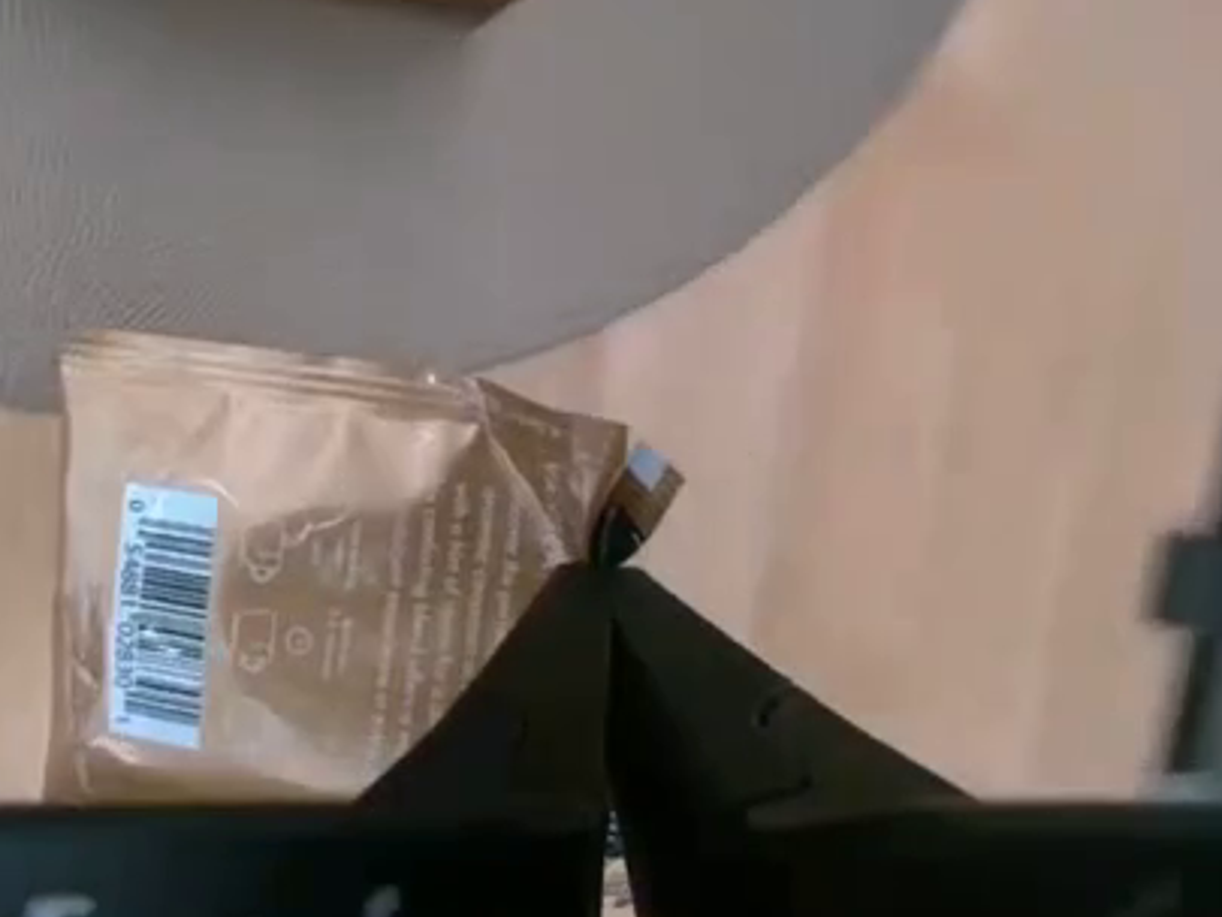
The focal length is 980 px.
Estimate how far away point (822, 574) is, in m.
0.212
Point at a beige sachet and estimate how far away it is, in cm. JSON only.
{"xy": [330, 508], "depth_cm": 10.0}
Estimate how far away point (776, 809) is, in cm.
5.8
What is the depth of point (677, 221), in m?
0.186
